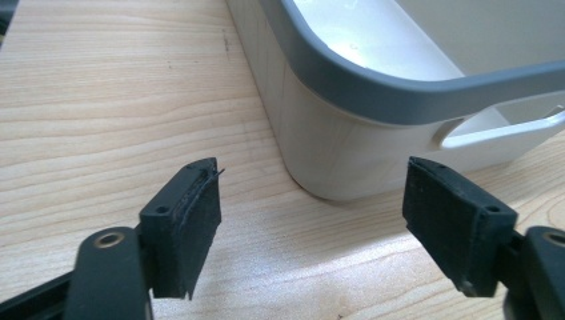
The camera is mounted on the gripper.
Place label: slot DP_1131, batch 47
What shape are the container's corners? Rounded
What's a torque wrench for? It tightens a bolt or nut to a set torque.
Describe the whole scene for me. Two black gripper fingers come in from the lower left and lower right, with nothing held between them. Behind them, a pale plastic container with a grey rim and a cutout in its side sits on a light wood-grain surface. The part of the container's inside that shows looks empty.
If you measured from the camera, would the bin at <347, 74> or the spot at <380, 144> be closer? Reply in plain English. That's the bin at <347, 74>.
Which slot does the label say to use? The label says slot DP_1131.
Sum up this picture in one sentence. A black two-fingered gripper is held open over a wood-grain surface, next to a white bin with a grey rim.
